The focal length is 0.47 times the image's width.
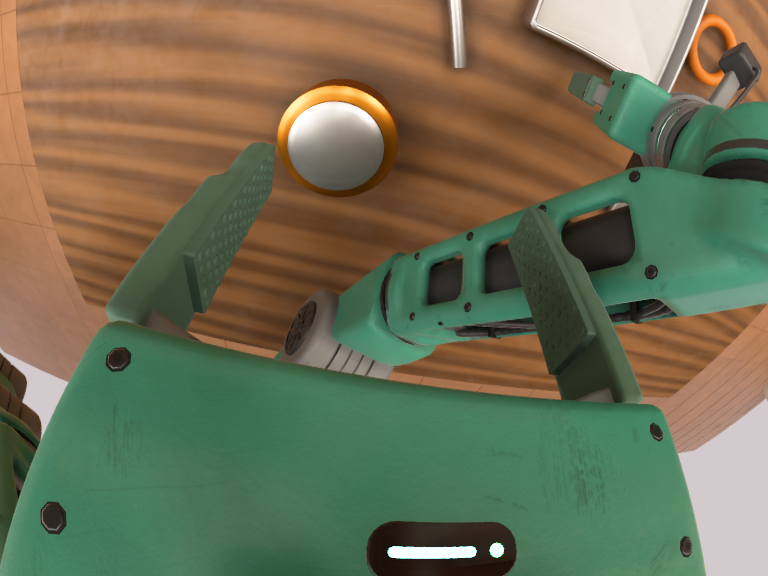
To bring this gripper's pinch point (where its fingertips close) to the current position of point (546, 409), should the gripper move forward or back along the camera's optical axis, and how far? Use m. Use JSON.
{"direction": "back", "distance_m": 0.089}

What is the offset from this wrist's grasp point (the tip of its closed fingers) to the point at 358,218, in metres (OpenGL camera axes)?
(-0.038, 0.047, -0.288)

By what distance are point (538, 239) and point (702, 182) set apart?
7.5cm

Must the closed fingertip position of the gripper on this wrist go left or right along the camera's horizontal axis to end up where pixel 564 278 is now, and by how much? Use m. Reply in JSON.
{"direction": "right", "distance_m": 0.052}

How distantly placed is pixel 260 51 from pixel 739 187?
0.38 metres

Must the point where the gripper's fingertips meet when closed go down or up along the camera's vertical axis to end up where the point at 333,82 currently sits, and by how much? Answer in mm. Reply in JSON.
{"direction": "up", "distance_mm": 151}

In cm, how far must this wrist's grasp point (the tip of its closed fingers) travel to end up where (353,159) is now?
19.6

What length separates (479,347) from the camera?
59.7 cm

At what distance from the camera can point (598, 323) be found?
9.3 centimetres

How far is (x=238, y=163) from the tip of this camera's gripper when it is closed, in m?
0.06

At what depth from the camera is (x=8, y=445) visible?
3.57 inches

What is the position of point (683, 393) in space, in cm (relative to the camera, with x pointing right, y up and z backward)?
(276.7, -97.5, -241.4)

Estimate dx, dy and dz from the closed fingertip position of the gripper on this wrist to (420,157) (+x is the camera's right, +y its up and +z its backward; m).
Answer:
(0.033, 0.104, -0.231)

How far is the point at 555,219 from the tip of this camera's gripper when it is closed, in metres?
0.08

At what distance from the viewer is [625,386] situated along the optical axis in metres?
0.08

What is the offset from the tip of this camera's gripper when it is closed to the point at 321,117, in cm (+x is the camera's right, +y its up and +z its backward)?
(-6.2, 11.2, -14.7)

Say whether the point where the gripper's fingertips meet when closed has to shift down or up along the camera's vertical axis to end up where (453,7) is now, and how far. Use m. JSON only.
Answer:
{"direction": "up", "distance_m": 0.212}

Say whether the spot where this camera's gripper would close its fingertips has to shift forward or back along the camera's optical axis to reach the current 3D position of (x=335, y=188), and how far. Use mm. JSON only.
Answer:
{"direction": "forward", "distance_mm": 199}

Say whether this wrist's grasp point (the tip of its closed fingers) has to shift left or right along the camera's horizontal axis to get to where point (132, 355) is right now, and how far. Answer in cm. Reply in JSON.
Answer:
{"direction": "left", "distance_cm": 4.3}

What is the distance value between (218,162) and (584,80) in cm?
38.7
